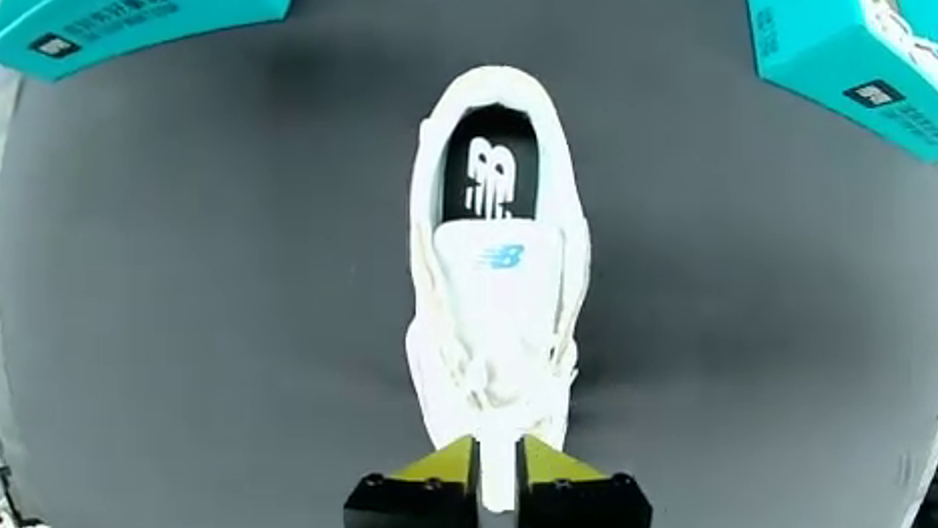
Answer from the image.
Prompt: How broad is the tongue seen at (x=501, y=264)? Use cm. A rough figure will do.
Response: Approximately 5 cm.

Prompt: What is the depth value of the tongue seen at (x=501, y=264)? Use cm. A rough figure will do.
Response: Approximately 21 cm.

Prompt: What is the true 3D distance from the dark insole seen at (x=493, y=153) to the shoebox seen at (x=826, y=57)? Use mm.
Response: Approximately 293 mm.

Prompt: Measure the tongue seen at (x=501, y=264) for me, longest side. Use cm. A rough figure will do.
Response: Approximately 9 cm.

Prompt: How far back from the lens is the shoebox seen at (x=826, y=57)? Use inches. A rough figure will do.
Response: Approximately 9 in.

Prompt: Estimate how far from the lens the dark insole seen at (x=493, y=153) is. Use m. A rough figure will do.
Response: Approximately 0.25 m.

